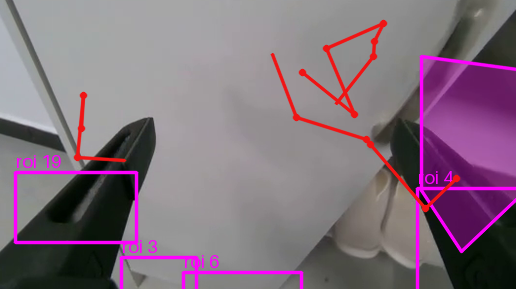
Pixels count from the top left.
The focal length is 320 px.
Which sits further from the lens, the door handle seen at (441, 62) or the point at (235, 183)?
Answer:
point at (235, 183)
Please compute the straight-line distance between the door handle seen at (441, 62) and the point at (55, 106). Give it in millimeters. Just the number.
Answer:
245
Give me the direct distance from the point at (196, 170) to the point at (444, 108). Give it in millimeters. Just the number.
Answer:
332
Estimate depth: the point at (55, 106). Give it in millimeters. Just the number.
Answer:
225
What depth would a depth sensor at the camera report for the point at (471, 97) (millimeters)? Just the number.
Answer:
421
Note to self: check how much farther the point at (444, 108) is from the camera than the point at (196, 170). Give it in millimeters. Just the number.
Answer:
157
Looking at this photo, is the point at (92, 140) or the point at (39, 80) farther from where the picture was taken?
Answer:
point at (92, 140)
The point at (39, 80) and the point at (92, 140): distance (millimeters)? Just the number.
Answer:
57
